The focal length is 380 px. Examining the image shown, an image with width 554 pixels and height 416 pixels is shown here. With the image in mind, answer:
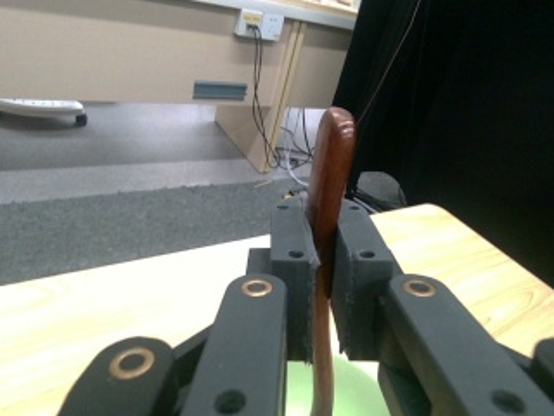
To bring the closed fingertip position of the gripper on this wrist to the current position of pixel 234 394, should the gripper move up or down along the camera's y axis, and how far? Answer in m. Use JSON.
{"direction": "down", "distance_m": 0.017}

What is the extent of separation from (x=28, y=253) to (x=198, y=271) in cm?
94.8

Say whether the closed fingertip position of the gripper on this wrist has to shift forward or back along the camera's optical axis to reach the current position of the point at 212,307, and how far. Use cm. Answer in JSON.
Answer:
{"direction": "forward", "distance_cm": 20.3}

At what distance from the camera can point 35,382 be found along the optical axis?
237mm

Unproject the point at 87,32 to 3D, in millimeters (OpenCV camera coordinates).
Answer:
(-552, -512, 1084)

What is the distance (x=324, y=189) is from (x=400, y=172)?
1578 millimetres

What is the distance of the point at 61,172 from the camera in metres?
1.385

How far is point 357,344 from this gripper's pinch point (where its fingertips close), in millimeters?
40

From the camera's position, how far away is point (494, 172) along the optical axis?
3.983ft

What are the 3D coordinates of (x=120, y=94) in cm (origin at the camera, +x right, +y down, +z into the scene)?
(-52.1, -37.7, 124.2)

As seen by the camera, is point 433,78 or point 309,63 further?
point 309,63

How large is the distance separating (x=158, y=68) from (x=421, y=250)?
1100 millimetres

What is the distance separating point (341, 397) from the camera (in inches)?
9.00

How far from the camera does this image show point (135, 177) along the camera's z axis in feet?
4.815

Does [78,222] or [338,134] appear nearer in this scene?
[338,134]

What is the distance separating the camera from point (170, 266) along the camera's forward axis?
13.55 inches

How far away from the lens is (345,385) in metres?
0.226

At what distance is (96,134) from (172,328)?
5.270 feet

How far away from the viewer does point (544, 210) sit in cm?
108.6

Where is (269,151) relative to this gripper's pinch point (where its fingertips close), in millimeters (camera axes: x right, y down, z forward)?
(-44, -258, 1561)

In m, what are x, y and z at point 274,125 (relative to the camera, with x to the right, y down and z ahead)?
(-0.011, -0.351, 1.602)

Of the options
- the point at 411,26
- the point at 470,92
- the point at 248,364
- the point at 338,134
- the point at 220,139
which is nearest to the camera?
the point at 248,364

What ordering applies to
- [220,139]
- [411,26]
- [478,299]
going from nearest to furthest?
[478,299] < [411,26] < [220,139]

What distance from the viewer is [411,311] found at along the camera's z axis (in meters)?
0.066

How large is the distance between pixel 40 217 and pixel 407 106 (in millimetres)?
1318

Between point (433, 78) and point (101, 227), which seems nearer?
point (101, 227)

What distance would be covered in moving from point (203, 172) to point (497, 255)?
1.296m
